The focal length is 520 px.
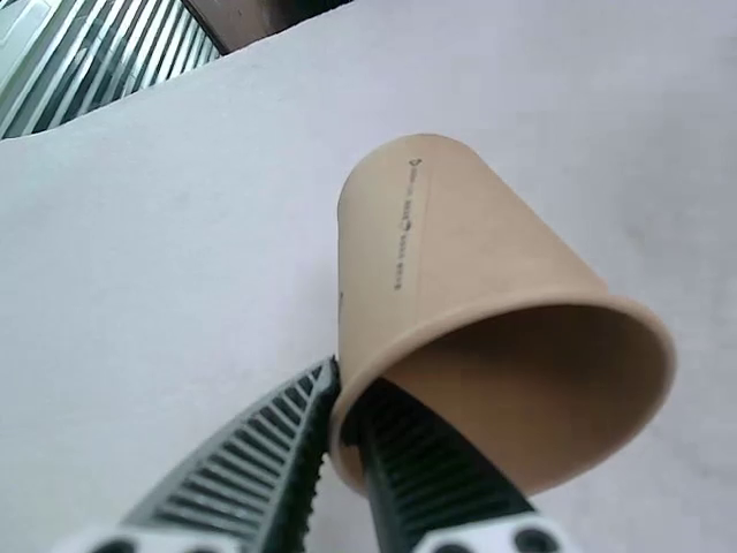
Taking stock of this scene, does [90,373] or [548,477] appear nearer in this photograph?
[548,477]

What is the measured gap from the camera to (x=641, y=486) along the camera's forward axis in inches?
6.53

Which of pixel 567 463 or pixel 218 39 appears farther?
pixel 218 39

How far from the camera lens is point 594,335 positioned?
5.38 inches

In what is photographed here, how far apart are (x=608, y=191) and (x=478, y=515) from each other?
18.4 centimetres

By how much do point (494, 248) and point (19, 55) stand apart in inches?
27.96

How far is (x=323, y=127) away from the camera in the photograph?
336 millimetres

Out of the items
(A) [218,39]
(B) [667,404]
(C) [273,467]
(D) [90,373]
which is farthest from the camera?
(A) [218,39]

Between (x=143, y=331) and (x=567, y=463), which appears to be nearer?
(x=567, y=463)

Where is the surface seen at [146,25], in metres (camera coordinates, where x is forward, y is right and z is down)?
(0.825, -0.353, -0.397)

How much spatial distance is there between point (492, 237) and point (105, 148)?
0.417 metres

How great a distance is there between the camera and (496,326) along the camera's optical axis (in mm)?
162

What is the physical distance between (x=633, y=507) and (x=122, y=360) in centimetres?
25.5

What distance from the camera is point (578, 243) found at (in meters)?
0.221

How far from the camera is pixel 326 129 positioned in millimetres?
334

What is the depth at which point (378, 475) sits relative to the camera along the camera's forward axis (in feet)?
0.324

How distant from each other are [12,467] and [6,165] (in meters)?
0.343

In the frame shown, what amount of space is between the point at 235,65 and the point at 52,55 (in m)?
0.379

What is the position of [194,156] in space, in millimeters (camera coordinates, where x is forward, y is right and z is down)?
(377, -127, -87)

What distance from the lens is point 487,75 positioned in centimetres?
30.1

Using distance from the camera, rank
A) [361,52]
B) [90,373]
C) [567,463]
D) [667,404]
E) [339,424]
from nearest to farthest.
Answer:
[339,424]
[567,463]
[667,404]
[90,373]
[361,52]

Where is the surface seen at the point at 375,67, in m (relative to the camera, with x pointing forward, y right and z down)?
(0.350, 0.004, -0.141)

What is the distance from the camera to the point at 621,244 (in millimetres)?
213
